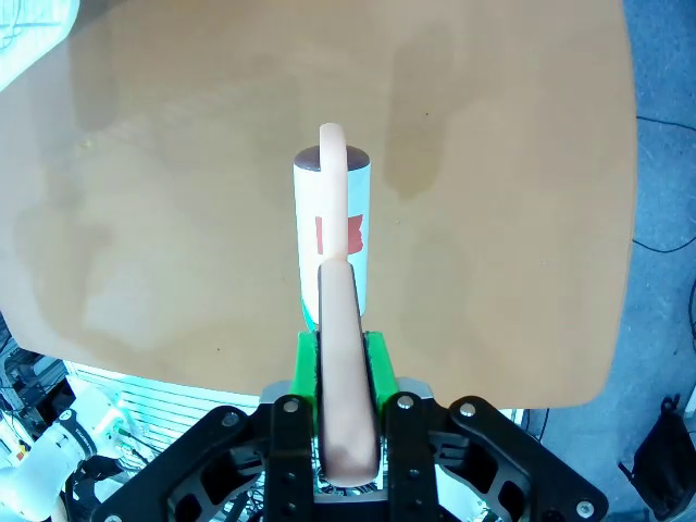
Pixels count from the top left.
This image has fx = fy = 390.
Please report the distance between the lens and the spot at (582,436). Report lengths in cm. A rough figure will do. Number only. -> 141
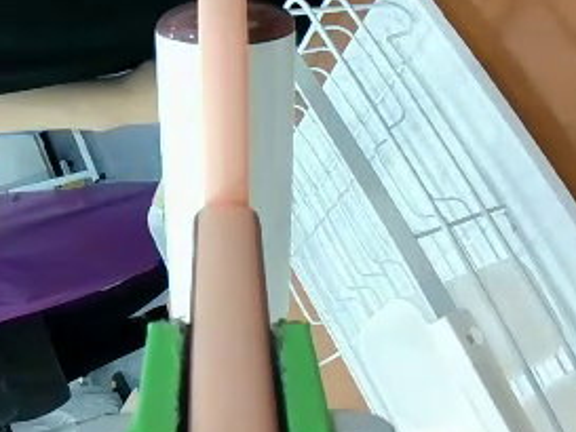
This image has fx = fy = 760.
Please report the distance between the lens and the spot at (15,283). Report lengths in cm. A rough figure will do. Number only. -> 209
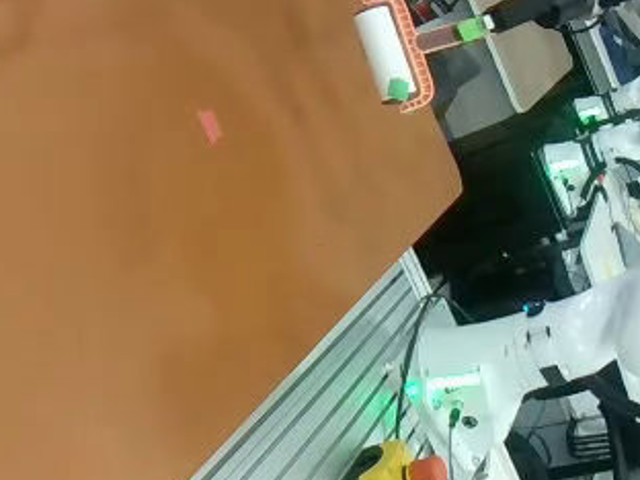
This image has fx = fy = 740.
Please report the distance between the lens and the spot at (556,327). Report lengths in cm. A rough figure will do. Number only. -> 98
